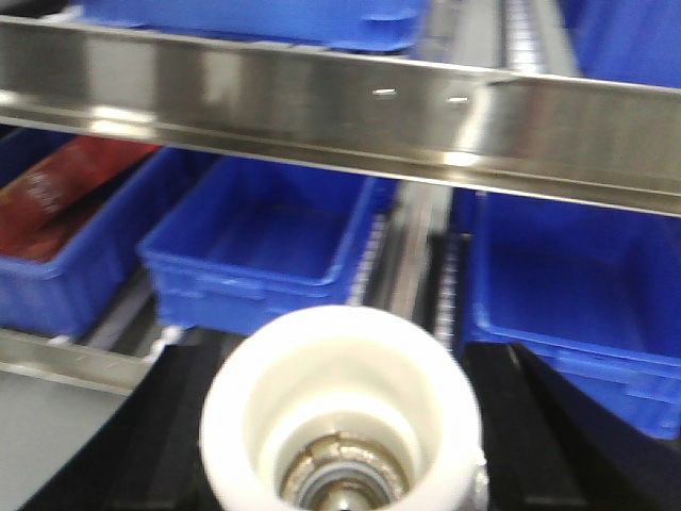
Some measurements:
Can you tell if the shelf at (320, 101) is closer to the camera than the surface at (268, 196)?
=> yes
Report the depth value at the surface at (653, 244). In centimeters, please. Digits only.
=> 97.2
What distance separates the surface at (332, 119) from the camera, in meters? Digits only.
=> 0.444
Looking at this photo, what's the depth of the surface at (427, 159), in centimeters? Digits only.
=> 45.6
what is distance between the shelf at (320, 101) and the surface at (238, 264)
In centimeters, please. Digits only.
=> 70.2
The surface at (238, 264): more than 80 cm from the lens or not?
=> yes
